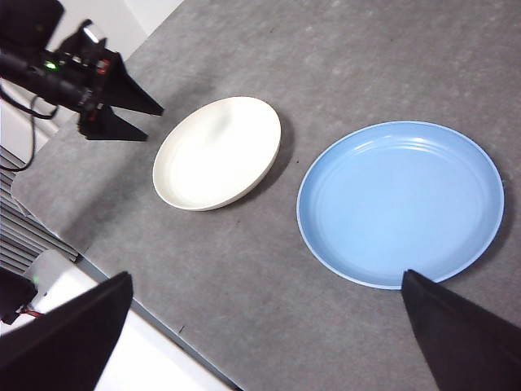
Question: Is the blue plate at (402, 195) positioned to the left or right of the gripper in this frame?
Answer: right

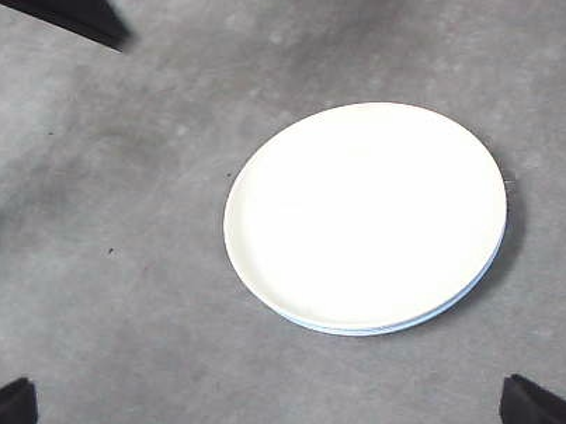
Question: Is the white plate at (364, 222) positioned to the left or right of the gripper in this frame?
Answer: right

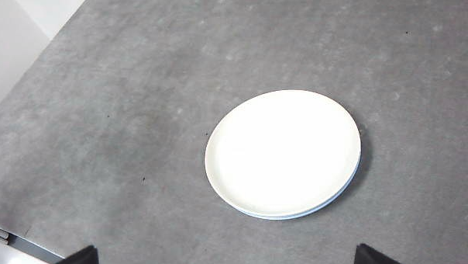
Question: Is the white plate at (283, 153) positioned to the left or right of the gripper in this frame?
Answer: right

